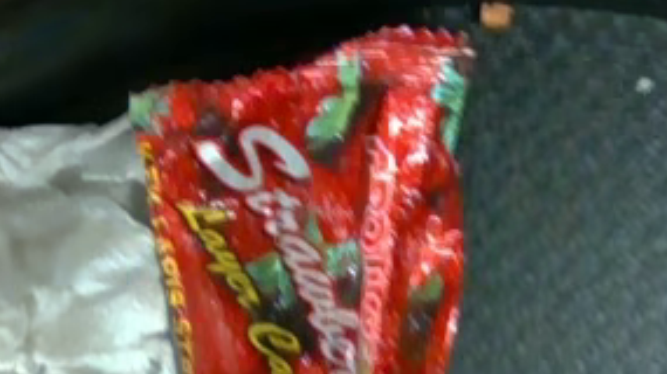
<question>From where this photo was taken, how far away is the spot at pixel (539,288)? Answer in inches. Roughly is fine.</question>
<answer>Somewhere near 5 in.</answer>
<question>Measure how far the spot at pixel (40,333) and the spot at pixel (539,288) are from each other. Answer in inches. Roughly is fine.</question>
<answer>I'd say 3 in.</answer>
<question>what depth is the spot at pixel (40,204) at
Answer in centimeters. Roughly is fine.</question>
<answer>Looks like 12 cm.</answer>
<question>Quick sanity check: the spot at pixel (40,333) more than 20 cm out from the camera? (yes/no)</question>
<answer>No</answer>
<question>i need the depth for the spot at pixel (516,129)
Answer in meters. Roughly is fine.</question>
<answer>Somewhere near 0.13 m.</answer>
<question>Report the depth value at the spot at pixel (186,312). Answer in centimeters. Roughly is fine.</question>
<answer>The camera is 12 cm from the spot at pixel (186,312).</answer>
